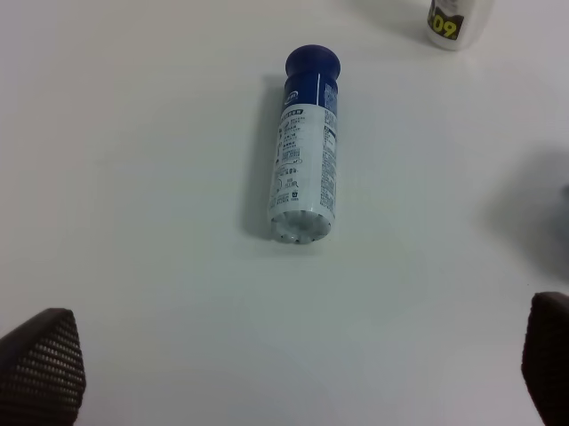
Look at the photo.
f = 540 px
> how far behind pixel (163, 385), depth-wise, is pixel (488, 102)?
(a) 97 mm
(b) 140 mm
b
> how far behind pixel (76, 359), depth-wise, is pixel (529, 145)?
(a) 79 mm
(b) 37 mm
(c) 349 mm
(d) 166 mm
c
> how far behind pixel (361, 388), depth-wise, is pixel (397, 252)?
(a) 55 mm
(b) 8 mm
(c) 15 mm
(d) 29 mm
a
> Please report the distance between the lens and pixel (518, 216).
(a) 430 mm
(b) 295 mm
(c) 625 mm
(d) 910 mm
a
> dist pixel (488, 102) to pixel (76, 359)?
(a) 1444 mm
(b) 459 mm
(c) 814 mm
b
